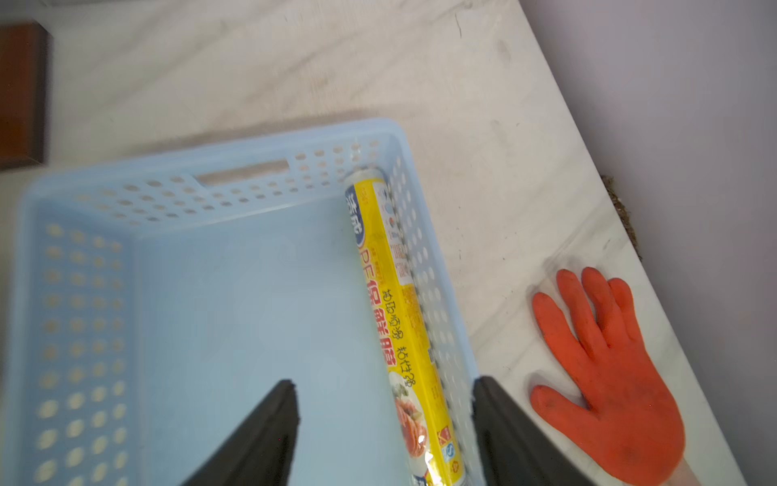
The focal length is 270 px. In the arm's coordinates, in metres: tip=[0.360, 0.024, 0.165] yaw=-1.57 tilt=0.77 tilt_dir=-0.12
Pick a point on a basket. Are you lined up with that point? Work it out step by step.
Basket: at (190, 280)
Going straight down, the gripper lands at: (364, 353)
Offset right in the image ≈ -0.155 m
Offset up in the image ≈ 0.055 m
Image right, in the arm's axes = (cos(yaw), sin(yaw)) = (cos(-1.57), sin(-1.57)) = (0.001, -1.000)
Image up, in the arm's axes = (-sin(yaw), cos(yaw)) = (1.000, 0.001)
Move = offset right × image right + offset up × image up = -0.155 × (0.001, -1.000) + 0.055 × (1.000, 0.001) = (0.055, 0.155) m
New position = tip + move = (0.360, 0.024) + (0.055, 0.155) = (0.415, 0.179) m
Length of the move = √(0.055² + 0.155²) = 0.164 m
Lined up (within 0.02 m)? 0.164 ≥ 0.02, so no
